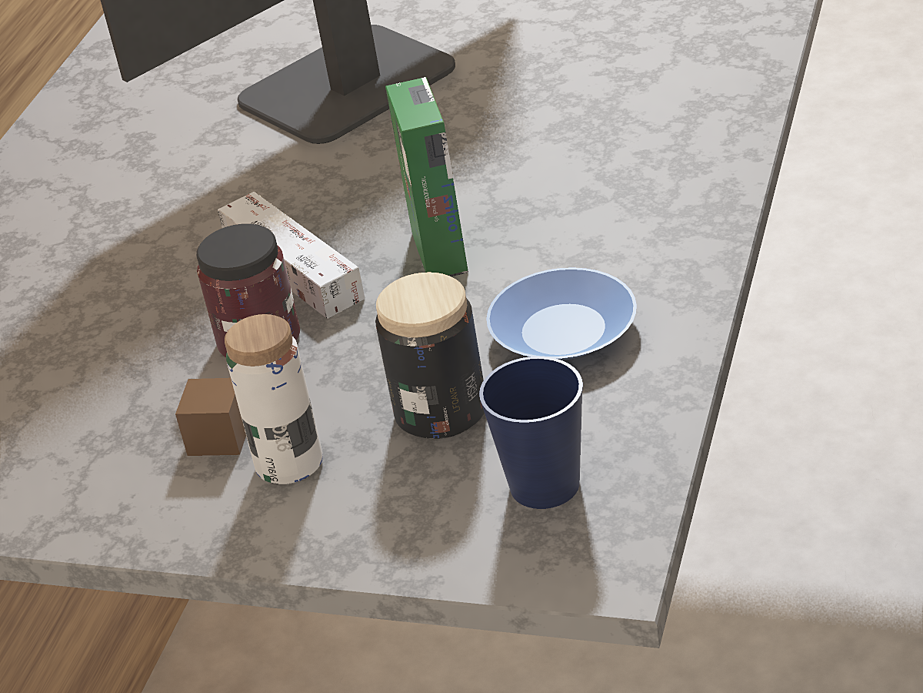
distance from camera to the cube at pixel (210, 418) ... 1.73 m
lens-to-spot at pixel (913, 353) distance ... 3.08 m
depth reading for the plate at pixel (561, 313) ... 1.85 m
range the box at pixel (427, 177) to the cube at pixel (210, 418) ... 0.32 m
